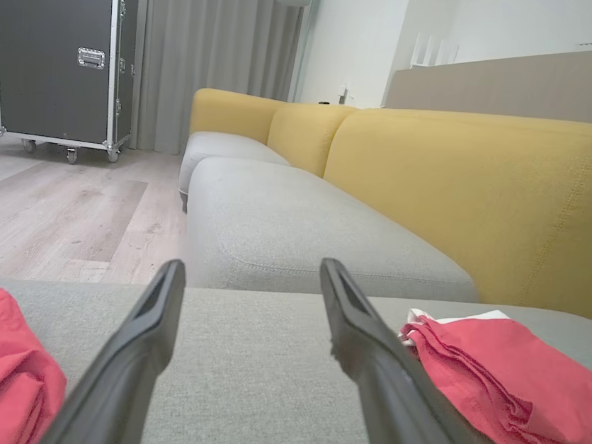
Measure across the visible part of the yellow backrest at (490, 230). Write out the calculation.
True size ~ 41.5 cm
Endpoints: (480, 295), (510, 117)
Size in pixels = sqrt((510 - 480)**2 + (295 - 117)**2) = 181 px
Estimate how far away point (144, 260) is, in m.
1.226
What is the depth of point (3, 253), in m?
1.101
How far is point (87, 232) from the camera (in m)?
1.359
